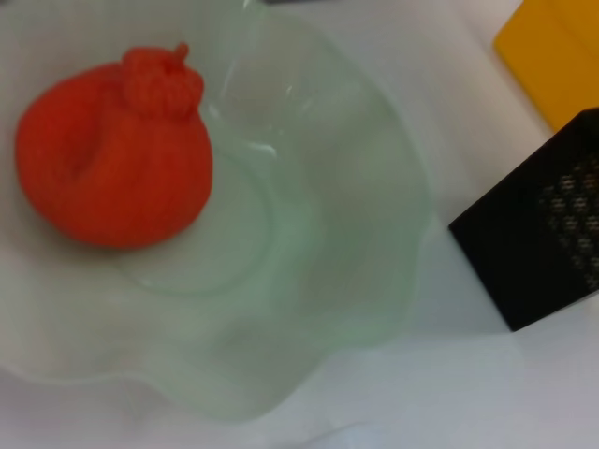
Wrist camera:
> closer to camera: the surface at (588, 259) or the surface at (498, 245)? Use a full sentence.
Measured from the camera, the closer of the surface at (588, 259) and the surface at (498, 245) is the surface at (588, 259).
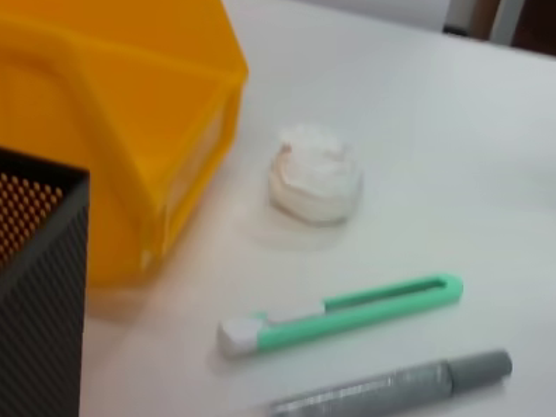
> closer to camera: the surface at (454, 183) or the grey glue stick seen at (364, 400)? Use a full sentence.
Measured from the camera, the closer of the surface at (454, 183) and the grey glue stick seen at (364, 400) is the grey glue stick seen at (364, 400).
